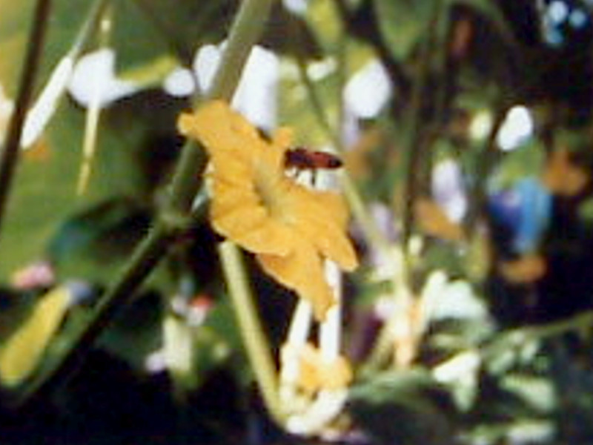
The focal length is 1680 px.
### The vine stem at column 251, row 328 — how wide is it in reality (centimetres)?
0.7 cm.

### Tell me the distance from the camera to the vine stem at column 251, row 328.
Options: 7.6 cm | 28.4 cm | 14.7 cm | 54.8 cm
54.8 cm

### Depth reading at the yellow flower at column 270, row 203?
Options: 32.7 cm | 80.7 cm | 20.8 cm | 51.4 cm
51.4 cm

